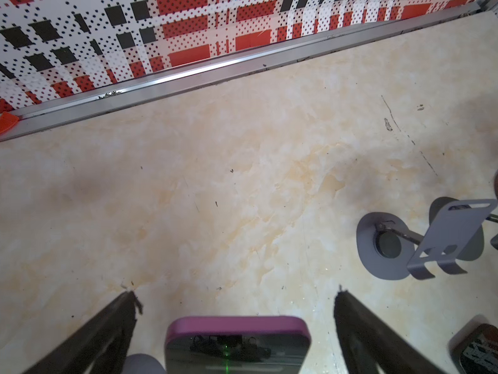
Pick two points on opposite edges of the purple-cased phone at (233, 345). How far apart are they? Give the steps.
Real size ≈ 6.8 cm
Opposite edges: (165, 345), (309, 345)
Size in pixels = 309 - 165 = 144 px
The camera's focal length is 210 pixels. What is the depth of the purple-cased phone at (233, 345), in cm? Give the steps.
Distance from the camera = focal length × real size / size in pixels = 210 × 6.8 / 144 = 9.9 cm
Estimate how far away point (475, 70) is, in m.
0.39
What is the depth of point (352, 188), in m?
0.30
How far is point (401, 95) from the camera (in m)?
0.36
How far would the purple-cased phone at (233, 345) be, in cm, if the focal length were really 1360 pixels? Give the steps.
Distance from the camera = focal length × real size / size in pixels = 1360 × 6.8 / 144 = 64.2 cm
